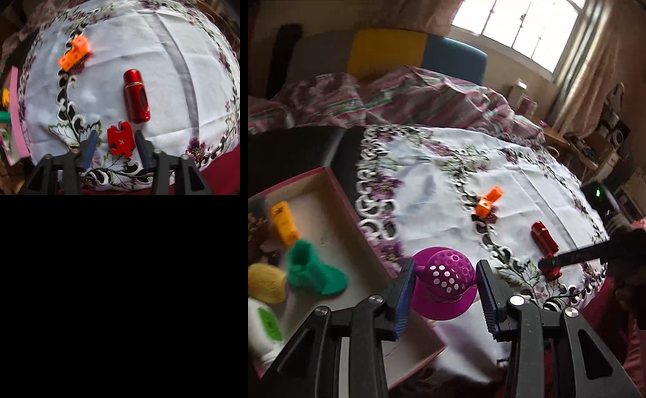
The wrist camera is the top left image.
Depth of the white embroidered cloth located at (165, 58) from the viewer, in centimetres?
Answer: 15.4 cm
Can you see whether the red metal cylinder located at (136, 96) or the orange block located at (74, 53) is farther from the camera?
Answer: The orange block
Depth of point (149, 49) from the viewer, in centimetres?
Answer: 16.0 cm
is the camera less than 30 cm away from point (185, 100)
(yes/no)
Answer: Yes
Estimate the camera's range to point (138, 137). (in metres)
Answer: 0.101 m
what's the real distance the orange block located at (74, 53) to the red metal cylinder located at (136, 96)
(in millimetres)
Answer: 128 mm
